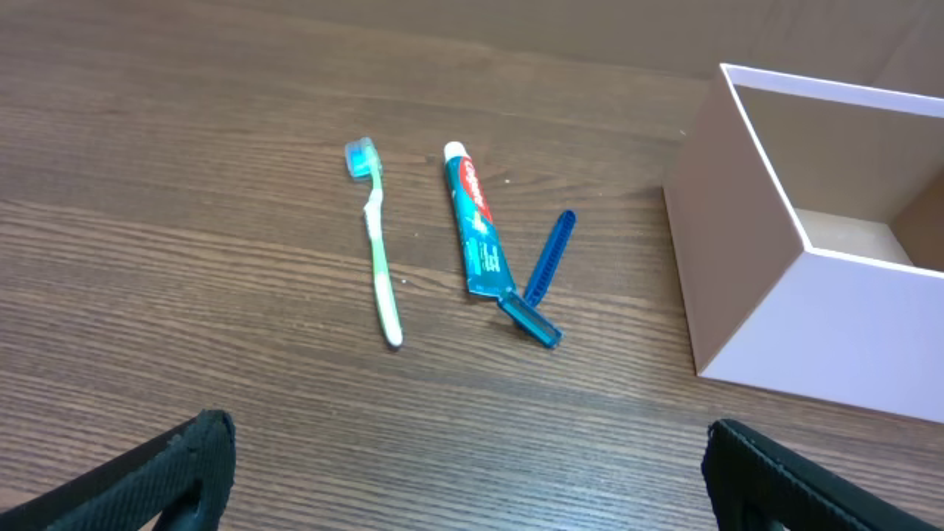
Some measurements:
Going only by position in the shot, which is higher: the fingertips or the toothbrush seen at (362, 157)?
the toothbrush seen at (362, 157)
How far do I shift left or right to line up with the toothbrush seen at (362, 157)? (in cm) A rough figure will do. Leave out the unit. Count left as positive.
9
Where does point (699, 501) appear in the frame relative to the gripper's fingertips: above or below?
below
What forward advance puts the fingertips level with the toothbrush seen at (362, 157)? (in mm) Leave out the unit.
297
